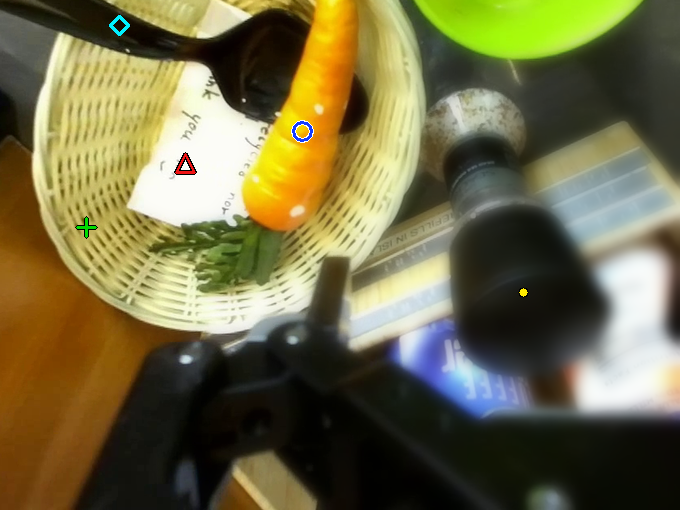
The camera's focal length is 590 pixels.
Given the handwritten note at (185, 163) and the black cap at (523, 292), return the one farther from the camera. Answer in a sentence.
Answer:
My answer is the handwritten note.
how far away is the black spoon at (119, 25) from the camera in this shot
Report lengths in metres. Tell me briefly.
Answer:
Estimated at 0.233 m.
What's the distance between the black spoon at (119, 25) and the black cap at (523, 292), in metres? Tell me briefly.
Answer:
Just about 0.186 m.
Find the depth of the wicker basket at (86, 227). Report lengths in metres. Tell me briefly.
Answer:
About 0.313 m.
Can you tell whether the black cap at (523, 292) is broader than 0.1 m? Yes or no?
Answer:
no
